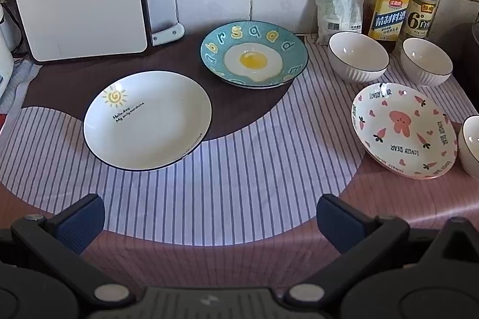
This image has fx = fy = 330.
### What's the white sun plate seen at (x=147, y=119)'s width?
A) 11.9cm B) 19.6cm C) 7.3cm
B

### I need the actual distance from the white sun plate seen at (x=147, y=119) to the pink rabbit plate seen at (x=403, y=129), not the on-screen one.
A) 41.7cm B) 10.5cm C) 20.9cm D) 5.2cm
A

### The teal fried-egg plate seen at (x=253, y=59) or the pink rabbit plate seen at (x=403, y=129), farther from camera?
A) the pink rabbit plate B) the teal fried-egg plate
B

